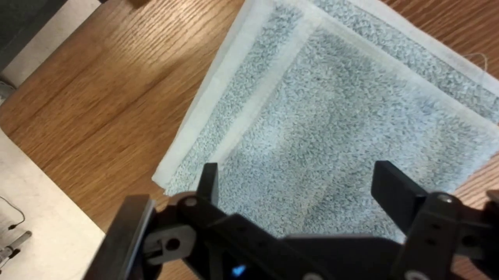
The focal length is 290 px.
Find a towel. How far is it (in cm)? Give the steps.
Location: (335, 92)
Opposite edges: (211, 66), (452, 191)
Span in the image = √((452 − 211)² + (191 − 66)²) = 271 px
Real span ≈ 19.0 cm
Depth = focal length × real span / span in the image = 290 × 19.0 / 271 = 20.3 cm
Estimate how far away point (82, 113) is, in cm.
21.4
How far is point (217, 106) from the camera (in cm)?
19.9
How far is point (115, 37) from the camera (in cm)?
19.2
